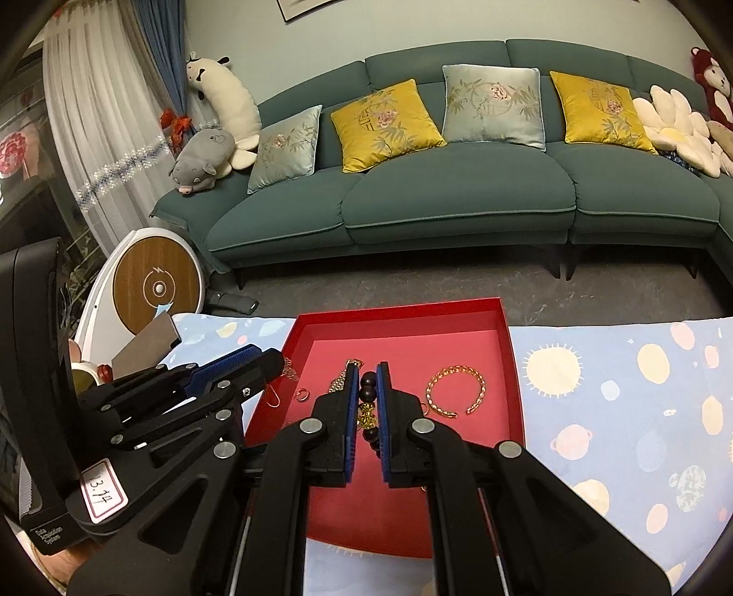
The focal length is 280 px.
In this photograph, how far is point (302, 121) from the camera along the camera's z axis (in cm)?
112.3

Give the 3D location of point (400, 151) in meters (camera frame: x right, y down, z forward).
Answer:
(0.127, -0.557, 0.968)

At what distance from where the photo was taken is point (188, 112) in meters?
1.290

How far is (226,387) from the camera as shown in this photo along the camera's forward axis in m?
0.117

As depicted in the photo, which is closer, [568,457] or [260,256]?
[568,457]

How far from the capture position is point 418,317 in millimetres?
307

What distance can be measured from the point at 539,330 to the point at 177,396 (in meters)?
0.340

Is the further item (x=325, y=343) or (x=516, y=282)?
(x=516, y=282)

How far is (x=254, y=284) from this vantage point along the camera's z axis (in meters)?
1.374

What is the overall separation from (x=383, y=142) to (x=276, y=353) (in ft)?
3.399

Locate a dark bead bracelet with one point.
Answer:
[369, 390]

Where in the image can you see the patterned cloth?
(619, 404)

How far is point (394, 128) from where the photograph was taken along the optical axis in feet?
3.131

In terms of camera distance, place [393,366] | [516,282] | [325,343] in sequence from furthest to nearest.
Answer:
[516,282], [325,343], [393,366]

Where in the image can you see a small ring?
(301,394)

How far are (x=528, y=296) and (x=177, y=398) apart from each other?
0.930 meters

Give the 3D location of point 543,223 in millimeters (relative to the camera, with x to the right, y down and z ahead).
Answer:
(483, -202, 644)

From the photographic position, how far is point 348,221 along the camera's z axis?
0.845 metres

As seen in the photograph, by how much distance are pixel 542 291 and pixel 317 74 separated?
5.046 feet

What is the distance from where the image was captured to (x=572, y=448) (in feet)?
0.557

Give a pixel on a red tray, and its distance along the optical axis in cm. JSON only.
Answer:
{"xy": [495, 366], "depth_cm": 26.2}

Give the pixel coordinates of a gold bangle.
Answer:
[454, 390]
